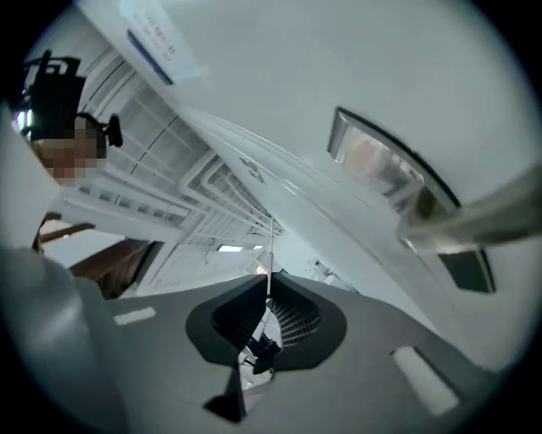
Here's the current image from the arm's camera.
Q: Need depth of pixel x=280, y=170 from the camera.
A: 32.0 centimeters.
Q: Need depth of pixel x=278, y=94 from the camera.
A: 13.4 centimeters.
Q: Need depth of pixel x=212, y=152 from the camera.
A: 113.6 centimeters.
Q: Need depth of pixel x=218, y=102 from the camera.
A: 24.6 centimeters.
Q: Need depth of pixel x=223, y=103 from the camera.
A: 23.6 centimeters.
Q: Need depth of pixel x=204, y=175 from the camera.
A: 125.4 centimeters.
